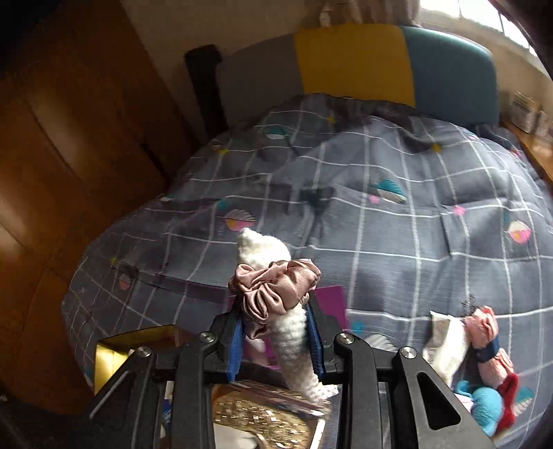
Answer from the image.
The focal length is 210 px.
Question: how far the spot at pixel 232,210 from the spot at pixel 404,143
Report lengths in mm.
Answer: around 484 mm

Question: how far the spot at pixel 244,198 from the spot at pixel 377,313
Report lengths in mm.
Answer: around 332 mm

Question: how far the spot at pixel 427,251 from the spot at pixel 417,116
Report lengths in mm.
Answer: around 491 mm

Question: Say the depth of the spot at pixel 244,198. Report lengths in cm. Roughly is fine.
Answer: around 44 cm

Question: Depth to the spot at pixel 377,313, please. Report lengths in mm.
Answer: around 259 mm

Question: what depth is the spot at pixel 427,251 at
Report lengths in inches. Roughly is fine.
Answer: around 11 in

